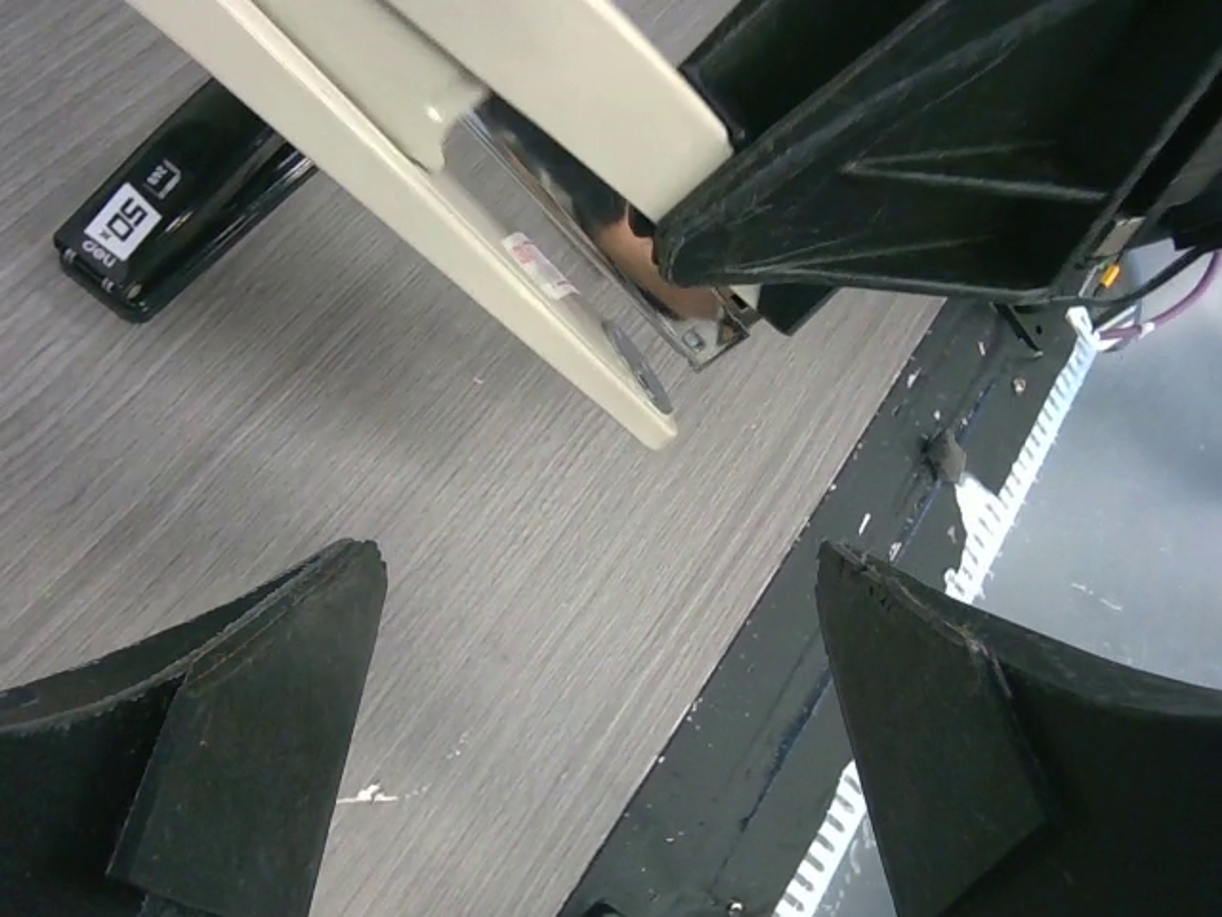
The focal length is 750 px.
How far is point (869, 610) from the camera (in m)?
0.120
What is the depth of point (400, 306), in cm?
30.1
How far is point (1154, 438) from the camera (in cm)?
55.6
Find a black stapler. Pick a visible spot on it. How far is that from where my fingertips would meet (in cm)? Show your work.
Where the fingertips would meet: at (595, 554), depth ≈ 14.9 cm
Black stapler: at (182, 191), depth ≈ 23.0 cm
Ahead = object depth - fingertip depth = 23.0 - 14.9 = 8.1 cm
Right of the fingertips ≈ -13.0 cm
Down from the fingertips ≈ -10.2 cm
Total distance = √(ahead² + right² + down²) = √(8.1² + (-13.0)² + (-10.2)²) = 18.4 cm
